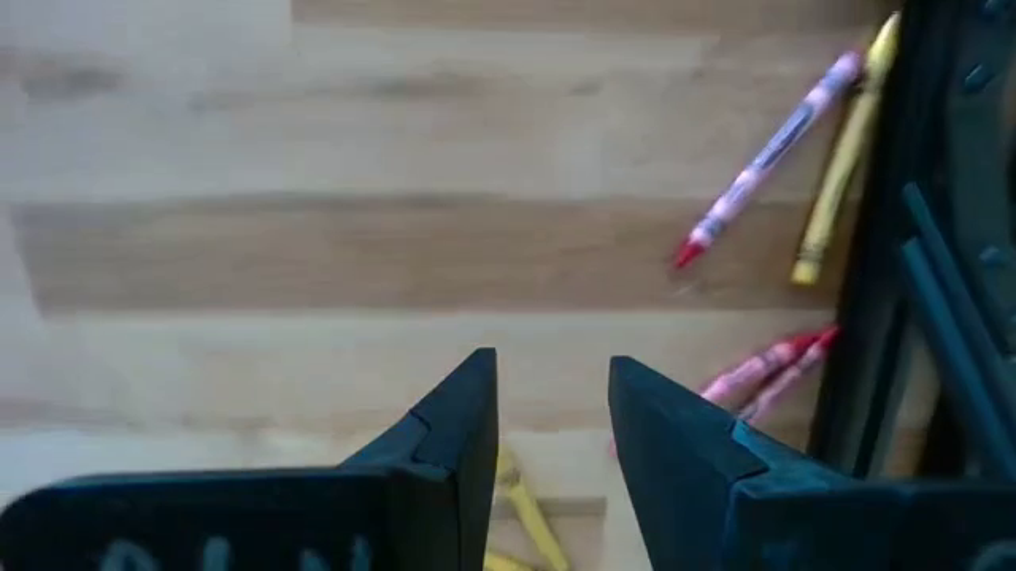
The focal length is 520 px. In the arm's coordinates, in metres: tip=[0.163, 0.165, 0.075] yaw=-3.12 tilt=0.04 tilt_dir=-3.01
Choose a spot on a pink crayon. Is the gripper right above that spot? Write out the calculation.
Pink crayon: at (845, 72)
Spot straight below the gripper: (536, 255)
Offset right in the picture: about 0.105 m
Offset up in the picture: about 0.063 m
Picture right, in the arm's axes = (cos(yaw), sin(yaw)) = (cos(-3.12), sin(-3.12)) = (-1.000, -0.022)
Picture up, in the arm's axes = (-sin(yaw), cos(yaw)) = (0.022, -1.000)
Move = offset right * picture right + offset up * picture up = 0.105 * (-1.000, -0.022) + 0.063 * (0.022, -1.000) = (-0.104, -0.065) m
Target = tip + move = (0.163, 0.165) + (-0.104, -0.065) = (0.059, 0.100) m
Length of the move = sqrt((-0.104)^2 + (-0.065)^2) = 0.123 m
Lined up (within 0.02 m)? 0.123 >= 0.02, so no
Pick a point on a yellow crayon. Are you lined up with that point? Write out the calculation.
Yellow crayon: at (883, 46)
Spot straight below the gripper: (536, 255)
Offset right in the picture: about 0.116 m
Offset up in the picture: about 0.072 m
Picture right, in the arm's axes = (cos(yaw), sin(yaw)) = (cos(-3.12), sin(-3.12)) = (-1.000, -0.022)
Picture up, in the arm's axes = (-sin(yaw), cos(yaw)) = (0.022, -1.000)
Move = offset right * picture right + offset up * picture up = 0.116 * (-1.000, -0.022) + 0.072 * (0.022, -1.000) = (-0.114, -0.075) m
Target = tip + move = (0.163, 0.165) + (-0.114, -0.075) = (0.049, 0.090) m
Length of the move = sqrt((-0.114)^2 + (-0.075)^2) = 0.136 m
Lined up (within 0.02 m)? 0.136 >= 0.02, so no
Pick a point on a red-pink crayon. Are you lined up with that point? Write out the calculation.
Red-pink crayon: at (781, 386)
Spot straight below the gripper: (536, 255)
Offset right in the picture: about 0.101 m
Offset up in the picture: about -0.056 m
Picture right, in the arm's axes = (cos(yaw), sin(yaw)) = (cos(-3.12), sin(-3.12)) = (-1.000, -0.022)
Picture up, in the arm's axes = (-sin(yaw), cos(yaw)) = (0.022, -1.000)
Move = offset right * picture right + offset up * picture up = 0.101 * (-1.000, -0.022) + (-0.056) * (0.022, -1.000) = (-0.102, 0.054) m
Target = tip + move = (0.163, 0.165) + (-0.102, 0.054) = (0.061, 0.219) m
Length of the move = sqrt((-0.102)^2 + 0.054^2) = 0.115 m
Lined up (within 0.02 m)? 0.115 >= 0.02, so no
